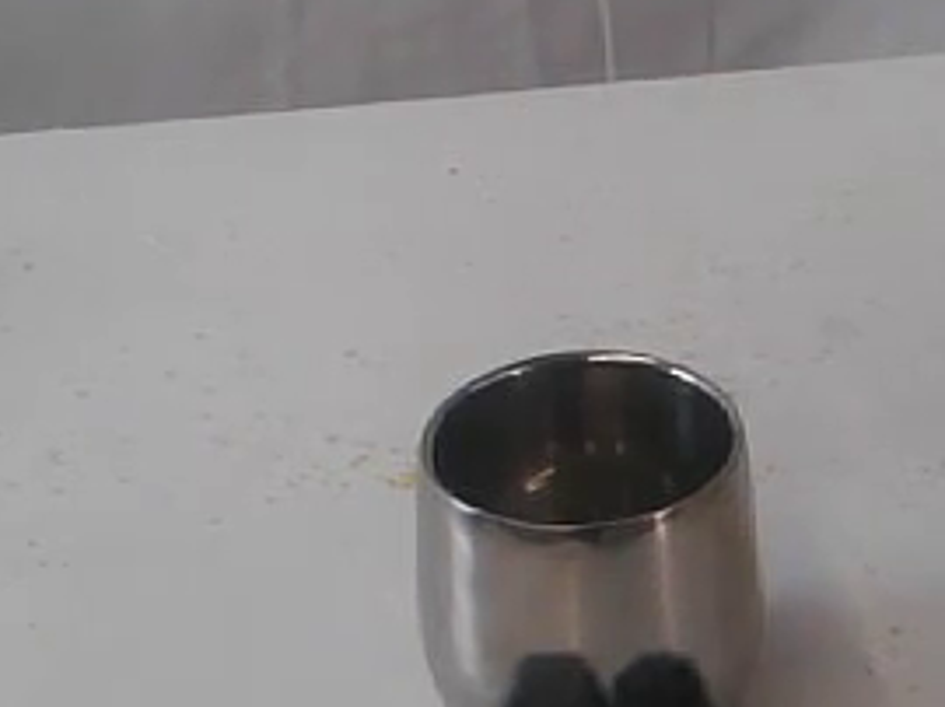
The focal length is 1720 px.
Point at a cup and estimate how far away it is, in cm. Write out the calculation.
Pixel: (589, 537)
Endpoints: (419, 558), (752, 517)
Size in the image = √((752 − 419)² + (558 − 517)²) = 336 px
Physical size ≈ 6.7 cm
Distance from the camera = focal length × physical size / size in the image = 1720 × 6.7 / 336 = 34.3 cm
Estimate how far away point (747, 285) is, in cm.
56.4
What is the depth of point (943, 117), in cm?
66.9
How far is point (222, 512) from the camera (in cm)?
46.8
